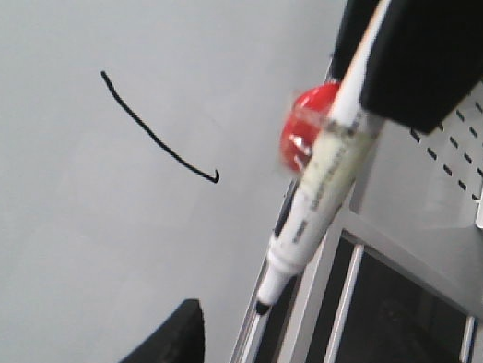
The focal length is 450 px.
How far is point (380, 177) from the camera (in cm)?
45.8
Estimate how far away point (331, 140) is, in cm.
11.7
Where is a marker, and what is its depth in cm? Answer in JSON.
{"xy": [343, 143], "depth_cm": 11.6}
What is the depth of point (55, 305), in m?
0.250
